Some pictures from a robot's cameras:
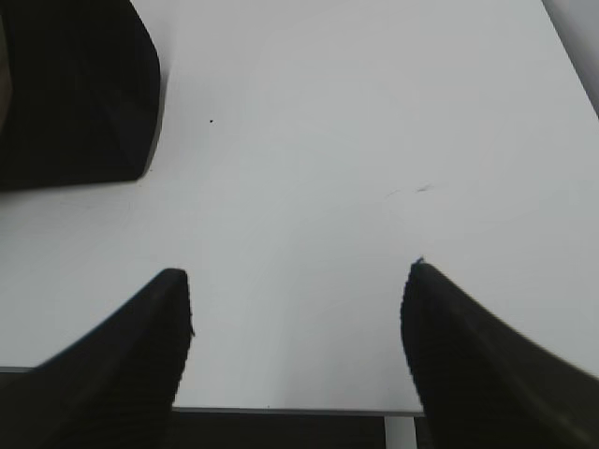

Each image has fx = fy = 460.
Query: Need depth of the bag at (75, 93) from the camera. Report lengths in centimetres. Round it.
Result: 34
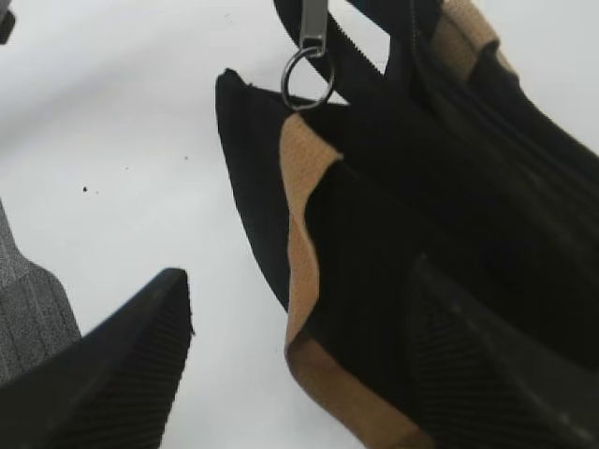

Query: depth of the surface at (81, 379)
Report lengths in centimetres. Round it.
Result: 7
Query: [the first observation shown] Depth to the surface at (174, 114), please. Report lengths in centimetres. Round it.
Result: 46
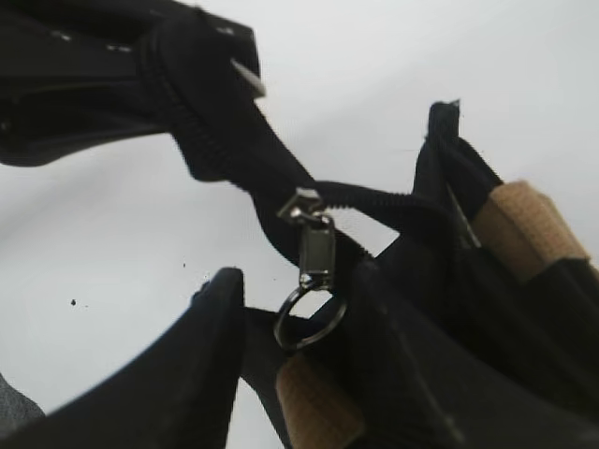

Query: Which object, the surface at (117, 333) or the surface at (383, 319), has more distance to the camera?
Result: surface at (117, 333)
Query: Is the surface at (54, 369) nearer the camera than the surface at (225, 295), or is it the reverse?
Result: surface at (225, 295)
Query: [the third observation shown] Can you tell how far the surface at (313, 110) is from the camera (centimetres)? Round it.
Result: 41
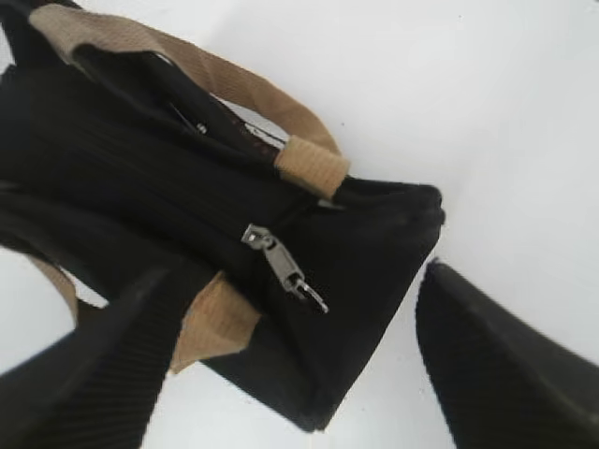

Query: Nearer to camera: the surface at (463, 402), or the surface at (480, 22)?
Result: surface at (463, 402)
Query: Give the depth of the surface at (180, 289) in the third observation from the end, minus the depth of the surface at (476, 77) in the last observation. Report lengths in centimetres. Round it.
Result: -24
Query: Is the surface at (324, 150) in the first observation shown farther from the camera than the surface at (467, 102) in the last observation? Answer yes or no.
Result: yes
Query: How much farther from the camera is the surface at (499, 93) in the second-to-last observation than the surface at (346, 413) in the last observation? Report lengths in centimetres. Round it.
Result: 7
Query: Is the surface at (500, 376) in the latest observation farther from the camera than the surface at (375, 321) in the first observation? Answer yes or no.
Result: no
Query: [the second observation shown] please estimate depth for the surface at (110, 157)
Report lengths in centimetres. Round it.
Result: 43
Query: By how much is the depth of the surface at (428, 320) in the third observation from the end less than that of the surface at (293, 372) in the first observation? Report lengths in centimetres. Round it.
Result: 20
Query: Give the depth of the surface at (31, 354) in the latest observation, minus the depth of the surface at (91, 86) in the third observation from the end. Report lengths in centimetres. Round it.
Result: -11
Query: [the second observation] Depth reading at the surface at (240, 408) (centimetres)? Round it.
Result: 31
